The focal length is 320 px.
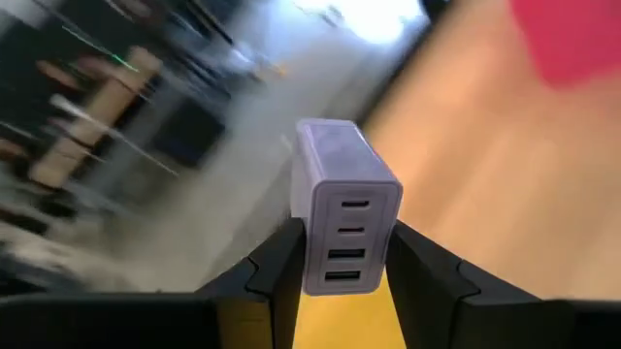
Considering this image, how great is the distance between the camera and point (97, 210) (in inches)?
115.15

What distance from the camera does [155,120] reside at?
2.682 meters

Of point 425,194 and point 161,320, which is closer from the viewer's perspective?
point 161,320

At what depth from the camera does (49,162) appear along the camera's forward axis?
2510mm

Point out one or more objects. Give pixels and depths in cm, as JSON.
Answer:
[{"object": "lilac charger block", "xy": [342, 199], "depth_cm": 8.6}]

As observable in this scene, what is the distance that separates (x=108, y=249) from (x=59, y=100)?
1.437 meters

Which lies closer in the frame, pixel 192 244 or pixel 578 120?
pixel 578 120

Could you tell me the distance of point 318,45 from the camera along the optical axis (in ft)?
8.860

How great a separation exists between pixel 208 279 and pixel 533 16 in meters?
1.943

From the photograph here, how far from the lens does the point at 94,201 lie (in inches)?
106.92

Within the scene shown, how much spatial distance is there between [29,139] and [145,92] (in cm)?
93.6

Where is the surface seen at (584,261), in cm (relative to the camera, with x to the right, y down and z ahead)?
(17.3, 5.3, 19.9)

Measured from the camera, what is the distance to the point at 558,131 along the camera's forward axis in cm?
25.3

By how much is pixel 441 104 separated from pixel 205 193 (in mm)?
2410

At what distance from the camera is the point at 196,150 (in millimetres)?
2719

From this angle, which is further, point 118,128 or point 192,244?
point 118,128

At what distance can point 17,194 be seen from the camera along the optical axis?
258.1cm

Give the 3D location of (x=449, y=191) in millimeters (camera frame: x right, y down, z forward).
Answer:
(123, 12, 283)
